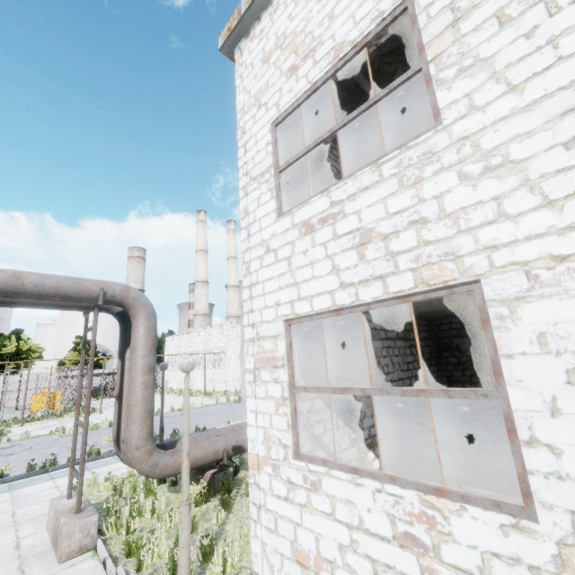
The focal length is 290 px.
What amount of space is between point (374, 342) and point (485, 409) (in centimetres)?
566

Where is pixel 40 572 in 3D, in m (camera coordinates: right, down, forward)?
(-4.26, 4.92, 4.96)

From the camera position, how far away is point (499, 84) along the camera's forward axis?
2975mm

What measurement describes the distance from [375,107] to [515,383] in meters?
3.93

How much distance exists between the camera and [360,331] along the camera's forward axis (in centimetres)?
798

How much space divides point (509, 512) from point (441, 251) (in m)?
2.49

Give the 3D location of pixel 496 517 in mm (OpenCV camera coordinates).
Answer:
(1872, 2065, 2576)

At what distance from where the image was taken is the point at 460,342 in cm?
1109

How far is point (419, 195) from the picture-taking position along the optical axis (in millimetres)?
3438

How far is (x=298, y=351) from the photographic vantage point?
6105mm

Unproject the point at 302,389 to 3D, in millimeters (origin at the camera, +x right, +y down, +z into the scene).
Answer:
(228, 1567, 4418)

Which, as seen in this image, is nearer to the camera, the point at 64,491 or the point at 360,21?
the point at 360,21

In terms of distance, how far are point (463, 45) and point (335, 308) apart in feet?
11.3

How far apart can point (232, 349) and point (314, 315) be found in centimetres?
2949

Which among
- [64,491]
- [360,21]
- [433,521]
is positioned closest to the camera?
[433,521]

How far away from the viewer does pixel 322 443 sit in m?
6.00

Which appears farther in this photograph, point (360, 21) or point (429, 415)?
point (429, 415)

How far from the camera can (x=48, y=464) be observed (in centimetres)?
1048

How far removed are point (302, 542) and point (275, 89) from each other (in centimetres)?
781

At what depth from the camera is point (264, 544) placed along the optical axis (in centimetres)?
454

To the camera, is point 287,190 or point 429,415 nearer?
point 287,190

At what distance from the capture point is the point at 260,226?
221 inches

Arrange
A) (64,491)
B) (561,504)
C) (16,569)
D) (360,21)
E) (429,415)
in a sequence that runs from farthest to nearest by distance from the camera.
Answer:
(429,415) > (64,491) > (16,569) > (360,21) > (561,504)
